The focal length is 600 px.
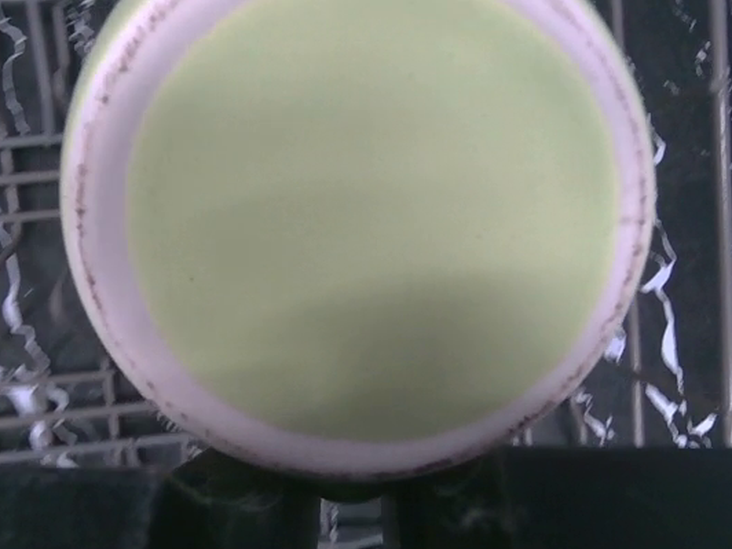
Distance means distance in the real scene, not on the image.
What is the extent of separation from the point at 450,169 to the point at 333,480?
0.041m

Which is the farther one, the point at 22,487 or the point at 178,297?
the point at 178,297

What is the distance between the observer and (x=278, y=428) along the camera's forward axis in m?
0.073

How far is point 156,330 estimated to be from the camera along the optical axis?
71 mm

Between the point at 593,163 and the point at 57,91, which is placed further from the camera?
the point at 57,91

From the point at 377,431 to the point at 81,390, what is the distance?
0.224m

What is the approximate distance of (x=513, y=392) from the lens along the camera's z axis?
75mm

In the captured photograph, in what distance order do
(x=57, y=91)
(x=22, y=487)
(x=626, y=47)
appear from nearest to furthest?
(x=22, y=487)
(x=57, y=91)
(x=626, y=47)

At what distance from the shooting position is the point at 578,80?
0.071 metres

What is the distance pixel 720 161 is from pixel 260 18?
0.274 meters

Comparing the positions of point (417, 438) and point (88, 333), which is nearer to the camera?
point (417, 438)

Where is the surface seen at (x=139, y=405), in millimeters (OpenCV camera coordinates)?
(-100, 57, 259)

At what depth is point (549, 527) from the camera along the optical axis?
0.108ft

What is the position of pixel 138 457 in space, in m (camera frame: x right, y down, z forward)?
(-0.101, 0.081, 0.260)

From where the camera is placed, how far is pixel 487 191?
7.2 cm

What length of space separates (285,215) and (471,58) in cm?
2.8

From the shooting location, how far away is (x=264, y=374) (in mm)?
72

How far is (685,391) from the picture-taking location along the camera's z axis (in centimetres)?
28.1

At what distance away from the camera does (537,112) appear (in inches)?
2.81

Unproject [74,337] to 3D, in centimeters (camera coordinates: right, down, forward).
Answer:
(-12.6, 2.7, 25.6)

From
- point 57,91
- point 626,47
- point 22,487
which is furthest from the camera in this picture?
point 626,47

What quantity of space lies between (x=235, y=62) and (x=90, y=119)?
0.058ft
